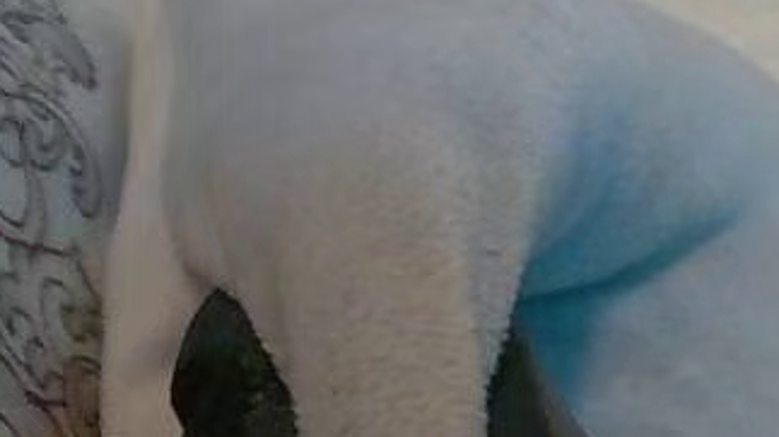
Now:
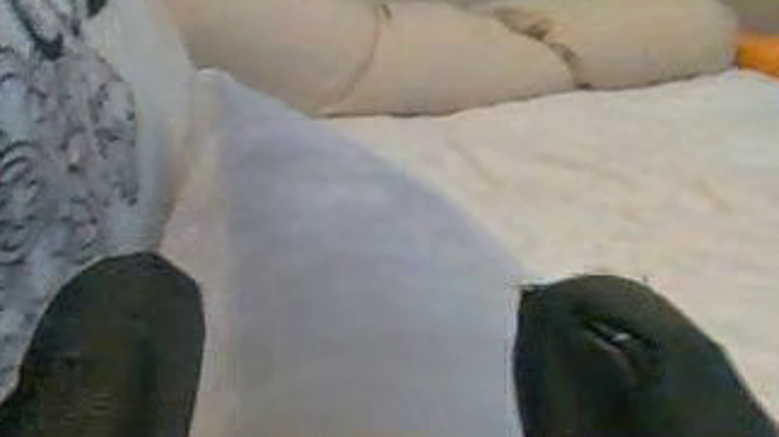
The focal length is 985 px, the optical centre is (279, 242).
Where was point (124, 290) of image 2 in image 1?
on the gripper
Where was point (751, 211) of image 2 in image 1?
out of view
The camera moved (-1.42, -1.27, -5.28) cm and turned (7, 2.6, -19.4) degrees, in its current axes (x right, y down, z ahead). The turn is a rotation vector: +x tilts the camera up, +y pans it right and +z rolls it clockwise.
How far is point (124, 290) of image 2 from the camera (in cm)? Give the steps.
In image 1: it moves with the camera, so can't triangulate
Depth by eye: about 8.8 cm
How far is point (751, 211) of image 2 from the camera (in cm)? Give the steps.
In image 1: out of view, so can't triangulate
Depth by eye: about 84.0 cm
